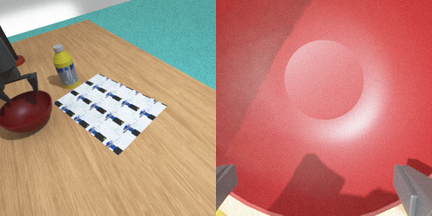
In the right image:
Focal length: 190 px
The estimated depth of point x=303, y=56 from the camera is 5.5 in.
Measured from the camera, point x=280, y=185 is 5.0 in away.
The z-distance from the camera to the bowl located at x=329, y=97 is 5.7 in.
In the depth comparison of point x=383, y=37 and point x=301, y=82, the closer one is point x=383, y=37.
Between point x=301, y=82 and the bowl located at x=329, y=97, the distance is 0.9 in.
